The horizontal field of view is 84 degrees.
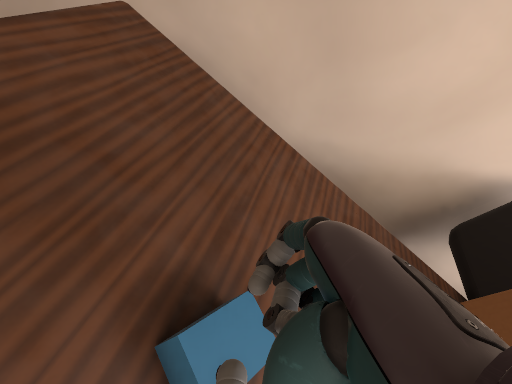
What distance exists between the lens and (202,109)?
1.291ft

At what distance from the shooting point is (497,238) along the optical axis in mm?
596

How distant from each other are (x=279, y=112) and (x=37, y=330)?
2.187ft

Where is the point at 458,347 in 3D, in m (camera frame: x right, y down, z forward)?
(0.048, 0.037, 0.066)

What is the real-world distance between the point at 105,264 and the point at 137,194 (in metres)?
0.071

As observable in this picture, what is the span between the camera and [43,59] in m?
0.278

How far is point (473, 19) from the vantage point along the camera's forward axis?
52.7 centimetres

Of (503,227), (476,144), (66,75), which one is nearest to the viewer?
(66,75)

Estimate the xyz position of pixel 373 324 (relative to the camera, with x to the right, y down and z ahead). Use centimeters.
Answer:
(3.2, 3.6, 7.7)

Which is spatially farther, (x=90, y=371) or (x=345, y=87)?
(x=345, y=87)

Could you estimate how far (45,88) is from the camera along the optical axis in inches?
10.34

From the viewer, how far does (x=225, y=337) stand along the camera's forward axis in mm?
198

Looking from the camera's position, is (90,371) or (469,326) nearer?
(469,326)

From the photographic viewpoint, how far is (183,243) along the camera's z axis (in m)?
0.264

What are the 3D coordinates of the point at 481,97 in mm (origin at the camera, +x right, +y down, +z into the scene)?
(478, -200, 599)

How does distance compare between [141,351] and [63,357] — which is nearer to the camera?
[63,357]

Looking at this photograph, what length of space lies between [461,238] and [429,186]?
0.504ft

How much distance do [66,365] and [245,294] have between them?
0.401 feet

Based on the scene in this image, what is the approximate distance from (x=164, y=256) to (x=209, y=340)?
86 mm

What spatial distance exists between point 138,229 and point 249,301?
0.113m

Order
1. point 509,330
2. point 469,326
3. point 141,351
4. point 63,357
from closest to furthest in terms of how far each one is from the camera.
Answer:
point 469,326, point 63,357, point 141,351, point 509,330

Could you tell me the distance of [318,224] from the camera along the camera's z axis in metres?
0.134

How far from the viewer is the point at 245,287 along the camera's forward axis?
0.279m
